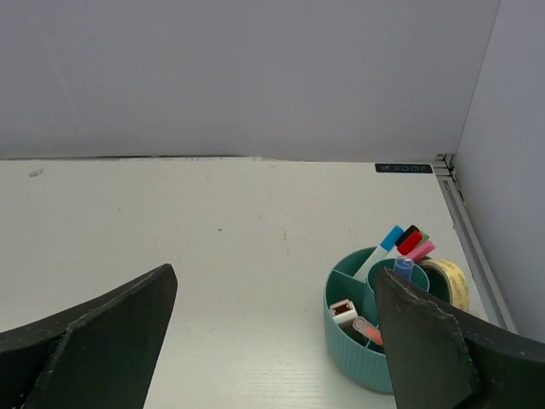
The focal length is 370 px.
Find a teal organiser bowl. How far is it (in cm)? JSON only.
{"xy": [361, 361], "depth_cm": 36.5}
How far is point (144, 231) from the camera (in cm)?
63.4
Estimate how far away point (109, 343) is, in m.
0.097
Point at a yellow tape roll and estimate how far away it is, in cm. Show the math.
Position in the image: (446, 268)
Edge pixels: (427, 260), (468, 301)
Size in pixels = √((468 - 427)² + (301 - 260)²) = 58 px
True size ≈ 5.6 cm
Distance = focal length · true size / size in pixels = 370 · 5.6 / 58 = 35.7 cm
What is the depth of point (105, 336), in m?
0.095
